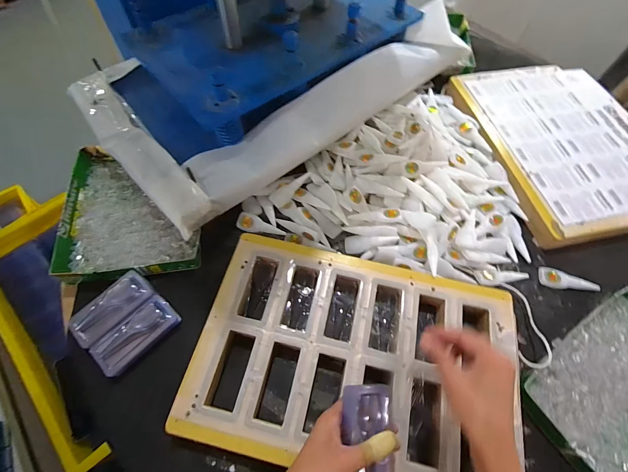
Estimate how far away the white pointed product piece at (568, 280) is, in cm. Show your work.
Edge pixels: (537, 272), (600, 291)
Real span ~ 10.5 cm
Span in pixels = sqrt((600 - 537)**2 + (291 - 272)**2) = 66 px
Focal length ~ 320 px
Depth = focal length * real span / span in pixels = 320 * 10.5 / 66 = 50.9 cm
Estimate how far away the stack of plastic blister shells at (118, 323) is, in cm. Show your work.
Edge pixels: (81, 348), (152, 287)
Real span ~ 13.2 cm
Span in pixels = sqrt((152 - 81)**2 + (348 - 287)**2) = 94 px
Depth = focal length * real span / span in pixels = 320 * 13.2 / 94 = 44.9 cm
